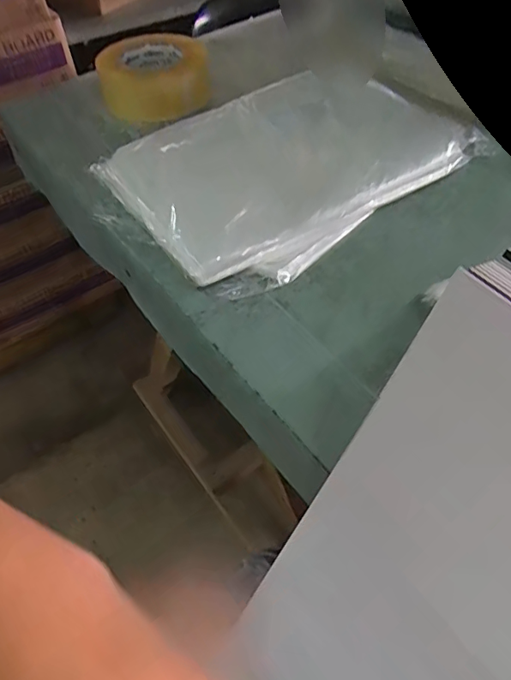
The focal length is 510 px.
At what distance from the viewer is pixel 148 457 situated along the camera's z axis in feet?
3.944

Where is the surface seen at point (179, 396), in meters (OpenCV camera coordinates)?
(-0.153, 0.115, 1.028)

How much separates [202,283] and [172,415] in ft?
2.134

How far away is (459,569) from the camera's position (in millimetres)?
262

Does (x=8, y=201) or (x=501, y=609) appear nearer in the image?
(x=501, y=609)

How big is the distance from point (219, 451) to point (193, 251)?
644 mm

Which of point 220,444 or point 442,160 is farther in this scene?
point 220,444

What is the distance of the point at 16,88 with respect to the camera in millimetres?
1111

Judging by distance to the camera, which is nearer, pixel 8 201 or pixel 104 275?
pixel 8 201

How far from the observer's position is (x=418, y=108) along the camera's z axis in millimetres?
605

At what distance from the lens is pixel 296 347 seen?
407 mm

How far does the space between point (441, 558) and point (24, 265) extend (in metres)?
1.275

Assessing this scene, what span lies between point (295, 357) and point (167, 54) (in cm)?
52.4

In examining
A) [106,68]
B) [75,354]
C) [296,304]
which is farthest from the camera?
[75,354]

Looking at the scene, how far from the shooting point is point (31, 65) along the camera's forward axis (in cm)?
111.8

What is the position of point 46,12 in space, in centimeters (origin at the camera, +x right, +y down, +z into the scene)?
(-45.3, -71.1, 110.3)

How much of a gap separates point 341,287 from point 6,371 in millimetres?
1177

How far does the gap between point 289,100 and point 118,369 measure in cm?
86.7

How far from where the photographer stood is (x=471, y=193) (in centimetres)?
52.7

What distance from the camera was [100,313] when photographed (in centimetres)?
141.3

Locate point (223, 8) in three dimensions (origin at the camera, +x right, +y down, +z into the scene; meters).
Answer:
(-0.077, -0.793, 1.217)

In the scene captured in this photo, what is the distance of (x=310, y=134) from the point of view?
56.3 cm

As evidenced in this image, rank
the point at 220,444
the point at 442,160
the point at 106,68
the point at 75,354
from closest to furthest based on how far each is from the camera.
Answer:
the point at 442,160 → the point at 106,68 → the point at 220,444 → the point at 75,354
